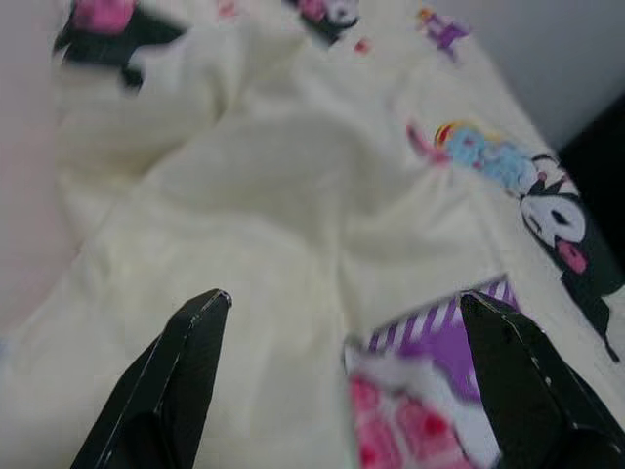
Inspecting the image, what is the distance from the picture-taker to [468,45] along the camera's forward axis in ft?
2.563

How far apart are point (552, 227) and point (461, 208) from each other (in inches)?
12.02

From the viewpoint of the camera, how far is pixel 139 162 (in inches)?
10.62

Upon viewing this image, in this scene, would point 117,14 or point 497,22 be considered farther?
point 497,22

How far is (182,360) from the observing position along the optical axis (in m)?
0.078

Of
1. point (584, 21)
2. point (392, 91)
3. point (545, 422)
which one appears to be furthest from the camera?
point (584, 21)

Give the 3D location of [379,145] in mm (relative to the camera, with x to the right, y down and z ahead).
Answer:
(38, -52, 234)

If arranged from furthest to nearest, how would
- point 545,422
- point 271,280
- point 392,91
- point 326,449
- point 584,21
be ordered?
point 584,21 → point 392,91 → point 271,280 → point 326,449 → point 545,422

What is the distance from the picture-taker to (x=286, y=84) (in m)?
0.224

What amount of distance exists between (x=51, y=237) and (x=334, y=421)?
21.8 centimetres

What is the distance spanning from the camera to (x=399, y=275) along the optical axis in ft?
0.776

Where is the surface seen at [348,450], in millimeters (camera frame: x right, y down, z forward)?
(15, 95, 174)

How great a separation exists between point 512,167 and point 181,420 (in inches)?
21.91

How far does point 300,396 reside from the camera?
185mm

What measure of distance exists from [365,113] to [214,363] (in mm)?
175

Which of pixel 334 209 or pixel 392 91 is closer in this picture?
pixel 334 209

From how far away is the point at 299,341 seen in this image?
0.675ft

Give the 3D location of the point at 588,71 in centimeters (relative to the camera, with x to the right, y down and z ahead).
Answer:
(63.0, -37.2, 90.7)

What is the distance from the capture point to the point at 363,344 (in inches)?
8.48

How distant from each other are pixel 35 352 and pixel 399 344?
0.169m

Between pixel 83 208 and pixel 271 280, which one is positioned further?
pixel 83 208

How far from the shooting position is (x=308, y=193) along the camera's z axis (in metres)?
0.244

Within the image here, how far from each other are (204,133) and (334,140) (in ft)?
0.267
